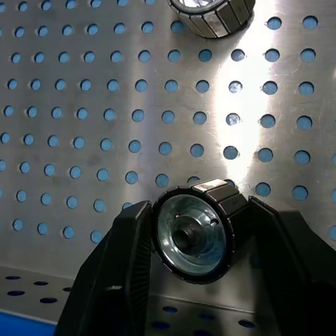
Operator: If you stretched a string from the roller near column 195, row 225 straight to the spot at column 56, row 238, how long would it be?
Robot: Roughly 85mm in a straight line.
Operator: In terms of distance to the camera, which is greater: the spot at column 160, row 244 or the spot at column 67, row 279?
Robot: The spot at column 67, row 279 is the farther one.
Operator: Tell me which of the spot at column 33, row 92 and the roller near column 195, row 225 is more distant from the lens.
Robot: The farther one is the spot at column 33, row 92.
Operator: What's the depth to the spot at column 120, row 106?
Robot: Looks like 145mm.
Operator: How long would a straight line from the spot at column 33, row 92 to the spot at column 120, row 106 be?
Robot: About 57mm.
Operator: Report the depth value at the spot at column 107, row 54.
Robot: Roughly 150mm from the viewpoint.
